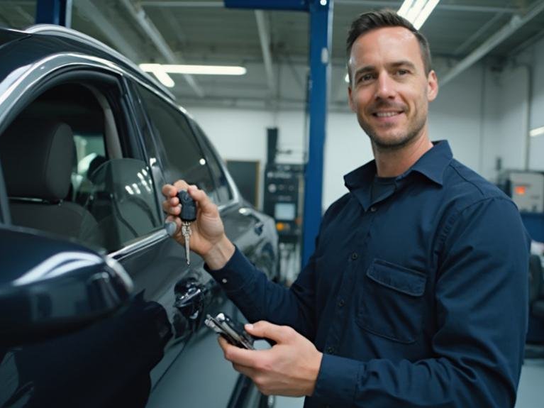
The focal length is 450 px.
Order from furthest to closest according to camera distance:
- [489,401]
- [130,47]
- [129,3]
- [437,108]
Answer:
[437,108]
[130,47]
[129,3]
[489,401]

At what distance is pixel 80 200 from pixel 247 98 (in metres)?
9.10

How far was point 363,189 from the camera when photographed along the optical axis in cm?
135

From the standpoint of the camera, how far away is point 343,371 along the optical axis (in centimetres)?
90

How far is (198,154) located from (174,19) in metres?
6.63

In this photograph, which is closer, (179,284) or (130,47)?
(179,284)

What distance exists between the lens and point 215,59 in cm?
979

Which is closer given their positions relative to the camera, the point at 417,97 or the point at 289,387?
the point at 289,387

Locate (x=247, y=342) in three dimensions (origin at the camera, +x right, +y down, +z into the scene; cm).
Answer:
(-5, 29, 95)

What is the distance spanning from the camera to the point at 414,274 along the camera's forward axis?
103 centimetres

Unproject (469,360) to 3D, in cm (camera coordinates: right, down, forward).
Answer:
(40, 31, 87)

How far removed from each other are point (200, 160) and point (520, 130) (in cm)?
797

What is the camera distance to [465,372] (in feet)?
2.86

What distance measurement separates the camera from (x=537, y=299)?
457cm

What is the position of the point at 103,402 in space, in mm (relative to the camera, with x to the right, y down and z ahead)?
(-278, 330, 765)

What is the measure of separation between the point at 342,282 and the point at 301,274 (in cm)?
34

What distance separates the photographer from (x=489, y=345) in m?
0.87

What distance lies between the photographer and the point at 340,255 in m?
1.27

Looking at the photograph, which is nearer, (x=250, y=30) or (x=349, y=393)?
(x=349, y=393)

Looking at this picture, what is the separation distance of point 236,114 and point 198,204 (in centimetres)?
931

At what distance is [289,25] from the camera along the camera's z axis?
826 centimetres

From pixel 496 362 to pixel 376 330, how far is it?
0.28 metres

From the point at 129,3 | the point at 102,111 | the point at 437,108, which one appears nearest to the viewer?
the point at 102,111
